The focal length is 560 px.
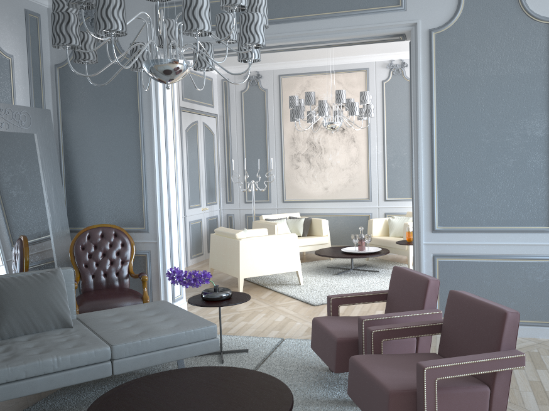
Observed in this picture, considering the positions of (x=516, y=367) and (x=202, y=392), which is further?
(x=202, y=392)

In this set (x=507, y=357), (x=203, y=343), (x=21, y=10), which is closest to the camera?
(x=507, y=357)

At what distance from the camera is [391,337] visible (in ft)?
8.57

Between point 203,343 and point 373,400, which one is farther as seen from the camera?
point 203,343

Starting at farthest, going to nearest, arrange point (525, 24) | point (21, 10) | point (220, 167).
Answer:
1. point (220, 167)
2. point (21, 10)
3. point (525, 24)

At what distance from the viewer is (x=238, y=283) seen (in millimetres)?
5529

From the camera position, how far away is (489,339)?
7.52 ft

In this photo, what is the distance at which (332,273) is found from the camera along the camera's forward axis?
6.41 metres

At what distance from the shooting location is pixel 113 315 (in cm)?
349

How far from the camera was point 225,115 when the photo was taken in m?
8.27

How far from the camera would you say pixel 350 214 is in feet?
25.6

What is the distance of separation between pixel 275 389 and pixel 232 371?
325 mm

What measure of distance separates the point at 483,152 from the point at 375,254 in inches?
102

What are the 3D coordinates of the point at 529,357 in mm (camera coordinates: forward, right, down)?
(3457, 1602, 956)

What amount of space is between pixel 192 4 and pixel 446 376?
5.76 feet

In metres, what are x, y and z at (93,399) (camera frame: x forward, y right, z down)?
(3.07, -0.99, 1.06)

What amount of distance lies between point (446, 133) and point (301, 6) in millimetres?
1430

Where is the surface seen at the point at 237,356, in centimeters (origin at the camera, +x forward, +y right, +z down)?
(366, -24, 99)

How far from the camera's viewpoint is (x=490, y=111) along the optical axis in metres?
3.81

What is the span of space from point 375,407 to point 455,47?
8.67 feet

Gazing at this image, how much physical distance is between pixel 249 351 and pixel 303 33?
7.65 ft

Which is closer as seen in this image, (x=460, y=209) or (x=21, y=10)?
(x=460, y=209)

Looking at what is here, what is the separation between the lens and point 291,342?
154 inches
